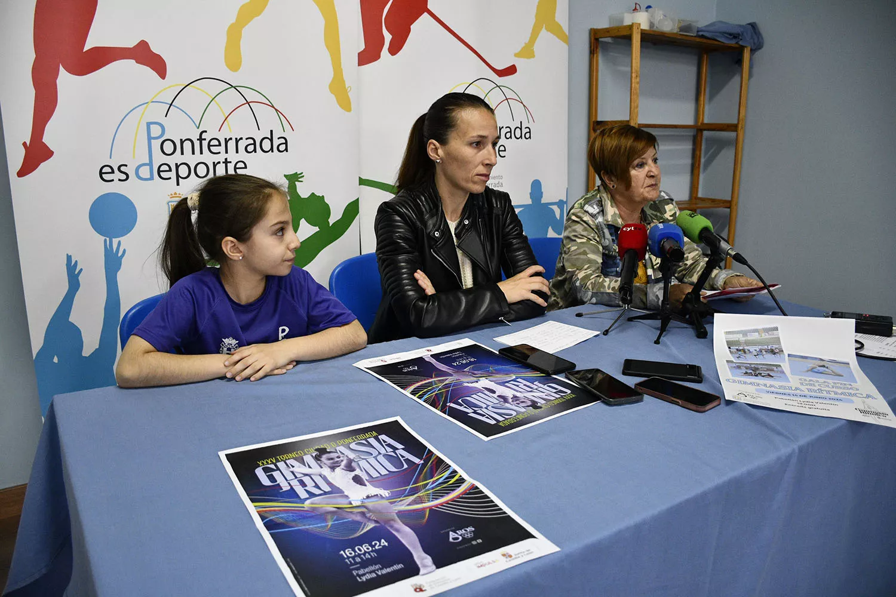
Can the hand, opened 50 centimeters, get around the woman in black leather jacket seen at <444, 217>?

Yes.

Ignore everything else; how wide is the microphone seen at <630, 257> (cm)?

5 centimeters.

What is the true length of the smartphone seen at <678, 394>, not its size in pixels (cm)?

14 centimeters.

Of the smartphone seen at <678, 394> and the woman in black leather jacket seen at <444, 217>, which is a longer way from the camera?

The woman in black leather jacket.

